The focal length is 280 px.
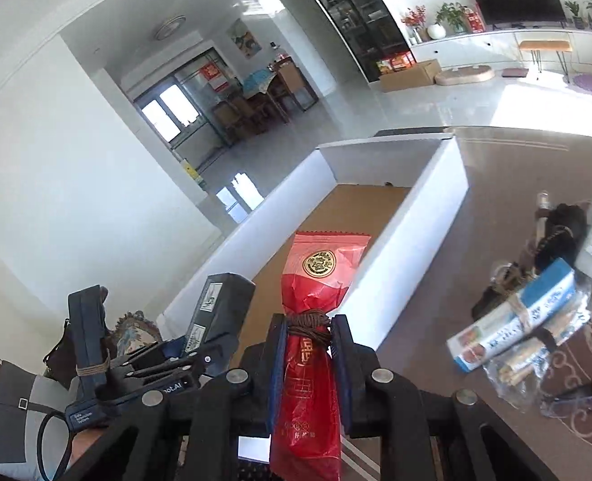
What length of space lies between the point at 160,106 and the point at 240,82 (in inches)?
63.84

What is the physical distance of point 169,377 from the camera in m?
0.168

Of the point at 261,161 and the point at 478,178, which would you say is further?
the point at 261,161

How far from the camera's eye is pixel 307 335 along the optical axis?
0.114 m

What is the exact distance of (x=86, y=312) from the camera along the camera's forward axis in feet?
0.486

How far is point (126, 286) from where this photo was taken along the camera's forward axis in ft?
6.186

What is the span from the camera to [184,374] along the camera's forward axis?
0.175m

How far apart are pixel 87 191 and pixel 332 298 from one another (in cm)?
214.6

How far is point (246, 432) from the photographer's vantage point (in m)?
0.067

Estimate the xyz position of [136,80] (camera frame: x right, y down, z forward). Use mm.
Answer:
(-2857, -2868, 3735)

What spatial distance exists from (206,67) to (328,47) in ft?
8.045

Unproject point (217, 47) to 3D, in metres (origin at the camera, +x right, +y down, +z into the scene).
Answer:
(-1.556, -3.784, 4.321)

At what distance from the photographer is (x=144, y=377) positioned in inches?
6.98

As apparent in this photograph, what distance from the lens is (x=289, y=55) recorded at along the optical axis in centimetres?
378.9

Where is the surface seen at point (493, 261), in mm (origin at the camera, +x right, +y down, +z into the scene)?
(243, 24, 279)

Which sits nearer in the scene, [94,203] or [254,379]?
[254,379]

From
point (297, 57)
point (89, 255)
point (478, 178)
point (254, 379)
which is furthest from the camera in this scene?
point (297, 57)

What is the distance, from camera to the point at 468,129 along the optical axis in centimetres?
49.8

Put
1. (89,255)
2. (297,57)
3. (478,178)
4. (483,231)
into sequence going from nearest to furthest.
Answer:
(483,231)
(478,178)
(89,255)
(297,57)

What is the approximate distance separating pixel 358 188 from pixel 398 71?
275.0 centimetres

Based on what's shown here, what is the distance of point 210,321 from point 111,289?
83.00 inches

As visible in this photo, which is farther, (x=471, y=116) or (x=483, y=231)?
(x=471, y=116)

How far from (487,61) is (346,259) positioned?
3.017 metres
